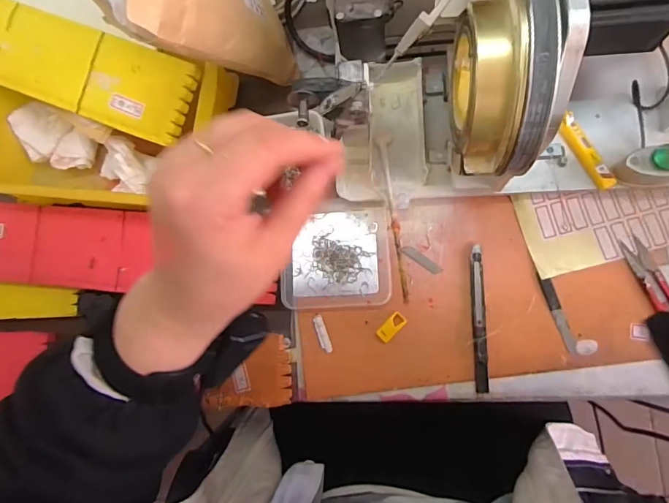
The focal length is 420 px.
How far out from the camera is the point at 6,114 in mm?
445

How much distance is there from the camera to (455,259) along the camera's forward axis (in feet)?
1.32

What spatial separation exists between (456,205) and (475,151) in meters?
0.15

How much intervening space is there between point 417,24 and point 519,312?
0.26m

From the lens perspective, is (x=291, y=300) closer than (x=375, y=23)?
No

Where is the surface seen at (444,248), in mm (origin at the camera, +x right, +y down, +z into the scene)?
(107, -3, 407)

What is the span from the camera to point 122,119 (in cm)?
39.9

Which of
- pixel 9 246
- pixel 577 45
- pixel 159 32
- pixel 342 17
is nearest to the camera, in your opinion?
pixel 577 45

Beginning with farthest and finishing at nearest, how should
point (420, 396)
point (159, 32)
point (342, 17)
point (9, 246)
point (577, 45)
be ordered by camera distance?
point (9, 246) > point (420, 396) > point (342, 17) > point (159, 32) > point (577, 45)

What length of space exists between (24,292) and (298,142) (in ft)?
1.35

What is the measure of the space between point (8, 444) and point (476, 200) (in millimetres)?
409

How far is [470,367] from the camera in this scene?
38.4cm

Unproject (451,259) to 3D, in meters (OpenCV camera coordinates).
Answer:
(0.113, 0.008, 0.404)

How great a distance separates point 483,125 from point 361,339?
0.742 feet

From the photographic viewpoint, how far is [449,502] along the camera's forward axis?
39.1cm

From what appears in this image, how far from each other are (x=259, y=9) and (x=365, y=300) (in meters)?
0.28

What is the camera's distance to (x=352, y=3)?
0.35 metres

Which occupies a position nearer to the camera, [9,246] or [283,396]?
[283,396]

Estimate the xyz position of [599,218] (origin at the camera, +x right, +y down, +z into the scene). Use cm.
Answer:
(24.9, -3.1, 39.4)

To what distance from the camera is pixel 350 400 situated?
0.39m

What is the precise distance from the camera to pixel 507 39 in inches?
9.29

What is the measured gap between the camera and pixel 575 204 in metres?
0.40

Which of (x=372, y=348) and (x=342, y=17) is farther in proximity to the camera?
(x=372, y=348)
